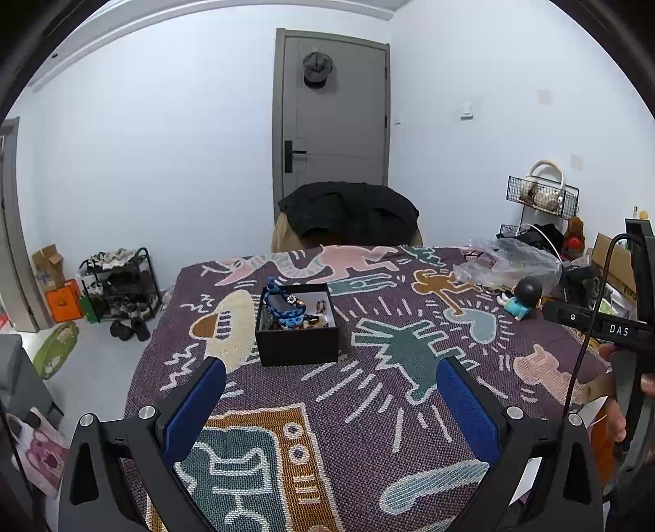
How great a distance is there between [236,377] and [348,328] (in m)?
0.189

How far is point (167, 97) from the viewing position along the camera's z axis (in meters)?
1.105

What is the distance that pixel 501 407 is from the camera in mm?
65

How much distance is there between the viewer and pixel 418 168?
146.6cm

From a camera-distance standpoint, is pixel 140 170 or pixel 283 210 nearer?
pixel 283 210

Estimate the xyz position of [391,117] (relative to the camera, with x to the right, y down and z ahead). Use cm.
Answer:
(48.0, -130.6, 161.6)

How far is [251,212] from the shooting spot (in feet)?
5.615

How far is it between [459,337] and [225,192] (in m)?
1.709

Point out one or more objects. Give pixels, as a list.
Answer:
- black open box [298,327]
- blue beaded necklace [283,309]

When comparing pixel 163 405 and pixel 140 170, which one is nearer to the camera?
pixel 163 405

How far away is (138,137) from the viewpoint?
116.6cm

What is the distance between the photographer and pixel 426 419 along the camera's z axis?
242mm

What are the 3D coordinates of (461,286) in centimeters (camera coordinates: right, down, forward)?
(30.6, 0.4, 52.9)

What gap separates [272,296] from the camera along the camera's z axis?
1.295ft

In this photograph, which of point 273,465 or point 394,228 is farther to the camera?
point 394,228

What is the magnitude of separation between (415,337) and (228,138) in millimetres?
1714

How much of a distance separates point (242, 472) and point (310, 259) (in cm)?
49.5

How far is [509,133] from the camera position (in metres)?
0.738
